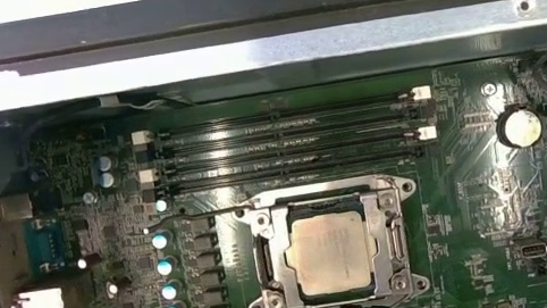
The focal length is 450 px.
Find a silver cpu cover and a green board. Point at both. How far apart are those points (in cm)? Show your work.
Silver cpu cover: at (330, 248), depth ≈ 24.4 cm
Green board: at (489, 197), depth ≈ 25.1 cm
Difference in the image plane ≈ 9.3 cm
Depth difference = 25.1 - 24.4 = 0.7 cm
Straight-line distance = sqrt(difference in the image plane^2 + depth difference^2) = sqrt(9.3^2 + 0.7^2) = 9.3 cm
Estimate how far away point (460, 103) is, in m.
0.248
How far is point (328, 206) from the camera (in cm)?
24.6
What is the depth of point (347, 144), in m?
0.247
